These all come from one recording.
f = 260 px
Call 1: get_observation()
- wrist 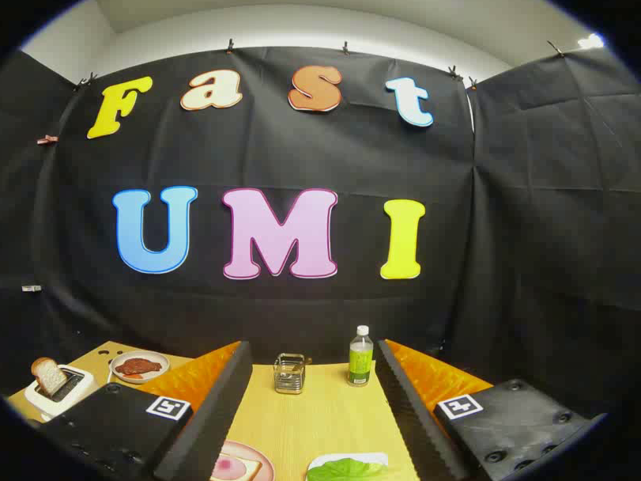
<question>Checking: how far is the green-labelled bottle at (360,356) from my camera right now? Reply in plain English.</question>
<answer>In camera coordinates, the green-labelled bottle at (360,356) has a depth of 57.3 centimeters.</answer>
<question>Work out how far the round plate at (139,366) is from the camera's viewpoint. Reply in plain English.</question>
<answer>Measured from the camera, the round plate at (139,366) is 54.3 centimeters away.</answer>
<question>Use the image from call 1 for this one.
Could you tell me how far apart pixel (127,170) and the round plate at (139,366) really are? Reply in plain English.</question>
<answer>Straight-line distance, pixel (127,170) to the round plate at (139,366): 75.4 centimeters.</answer>
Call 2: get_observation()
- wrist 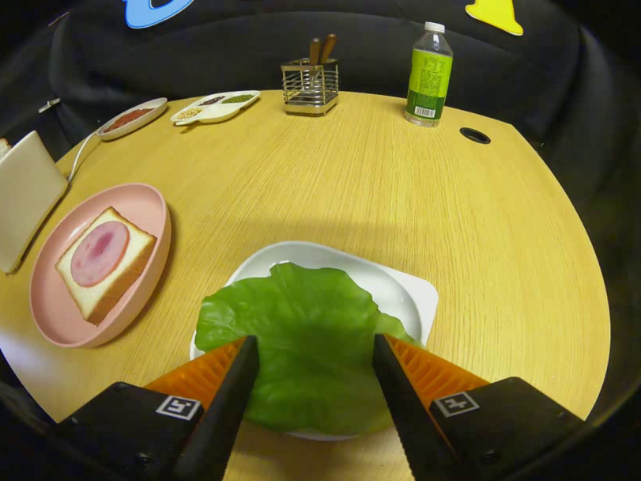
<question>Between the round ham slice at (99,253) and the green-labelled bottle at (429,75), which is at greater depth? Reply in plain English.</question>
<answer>Between the round ham slice at (99,253) and the green-labelled bottle at (429,75), the one lying at greater depth is the green-labelled bottle.</answer>
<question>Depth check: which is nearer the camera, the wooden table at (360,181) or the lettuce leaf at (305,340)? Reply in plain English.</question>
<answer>In the comparison between the wooden table at (360,181) and the lettuce leaf at (305,340), the closer to the camera is the lettuce leaf.</answer>
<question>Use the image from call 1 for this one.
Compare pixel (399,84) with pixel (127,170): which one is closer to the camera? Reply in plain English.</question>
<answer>Of pixel (399,84) and pixel (127,170), the shallower in depth is pixel (127,170).</answer>
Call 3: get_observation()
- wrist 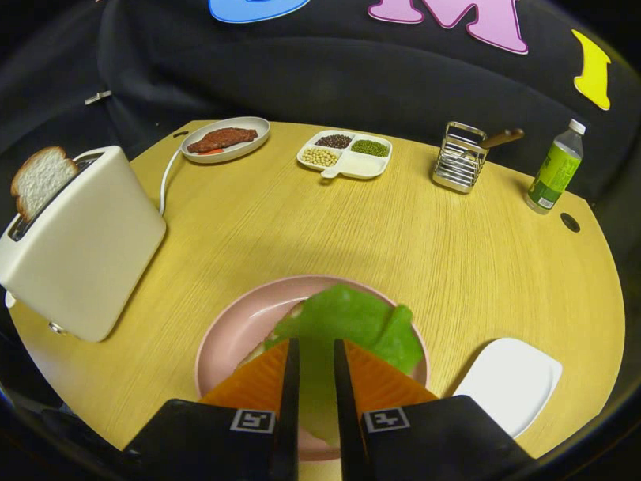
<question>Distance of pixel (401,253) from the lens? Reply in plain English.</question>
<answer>Pixel (401,253) sits 29.9 centimeters from the camera.</answer>
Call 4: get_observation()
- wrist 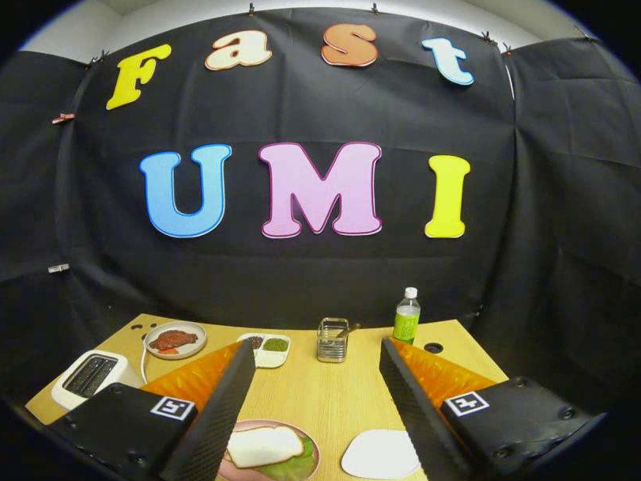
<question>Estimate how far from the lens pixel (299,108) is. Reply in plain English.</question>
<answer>From the viewpoint of this photo, pixel (299,108) is 68.3 centimeters away.</answer>
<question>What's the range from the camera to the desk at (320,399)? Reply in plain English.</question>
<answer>The desk at (320,399) lies at roughly 44.8 centimeters from the camera.</answer>
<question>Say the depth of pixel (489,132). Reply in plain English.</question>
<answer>Pixel (489,132) appears at a camera distance of 71.9 centimeters.</answer>
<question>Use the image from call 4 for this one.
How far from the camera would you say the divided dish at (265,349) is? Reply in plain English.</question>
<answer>Seen from the camera, the divided dish at (265,349) lies at a depth of 62.7 centimeters.</answer>
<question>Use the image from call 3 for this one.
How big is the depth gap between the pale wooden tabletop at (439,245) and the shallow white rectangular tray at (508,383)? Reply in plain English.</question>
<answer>The depth of the pale wooden tabletop at (439,245) exceeds that of the shallow white rectangular tray at (508,383) by 13.6 centimeters.</answer>
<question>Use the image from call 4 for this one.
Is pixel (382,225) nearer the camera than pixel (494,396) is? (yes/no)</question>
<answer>No</answer>
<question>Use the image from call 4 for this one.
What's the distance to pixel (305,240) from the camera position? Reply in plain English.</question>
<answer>From where the picture was taken, pixel (305,240) is about 76.0 centimeters away.</answer>
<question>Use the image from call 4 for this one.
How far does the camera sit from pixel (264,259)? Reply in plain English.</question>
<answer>Seen from the camera, pixel (264,259) lies at a depth of 76.8 centimeters.</answer>
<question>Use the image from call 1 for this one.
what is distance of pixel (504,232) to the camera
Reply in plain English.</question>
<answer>Along the camera's viewing axis, pixel (504,232) is 80.5 centimeters out.</answer>
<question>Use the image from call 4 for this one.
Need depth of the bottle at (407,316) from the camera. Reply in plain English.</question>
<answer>The depth of the bottle at (407,316) is 56.2 centimeters.</answer>
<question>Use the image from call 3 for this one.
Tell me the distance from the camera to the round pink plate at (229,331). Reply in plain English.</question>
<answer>The round pink plate at (229,331) has a depth from the camera of 20.7 centimeters.</answer>
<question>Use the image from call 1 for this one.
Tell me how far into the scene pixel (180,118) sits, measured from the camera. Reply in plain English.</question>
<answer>Looking through the camera, pixel (180,118) is about 73.5 centimeters away.</answer>
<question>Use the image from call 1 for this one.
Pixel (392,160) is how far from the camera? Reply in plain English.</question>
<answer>The camera is separated from pixel (392,160) by 85.1 centimeters.</answer>
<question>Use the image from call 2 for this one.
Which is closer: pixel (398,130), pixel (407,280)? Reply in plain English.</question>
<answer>Between pixel (398,130) and pixel (407,280), the one more in the foreground is pixel (407,280).</answer>
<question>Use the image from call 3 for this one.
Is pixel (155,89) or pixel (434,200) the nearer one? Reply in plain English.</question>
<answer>Pixel (155,89) and pixel (434,200) differ in depth, and the closer of them is pixel (434,200).</answer>
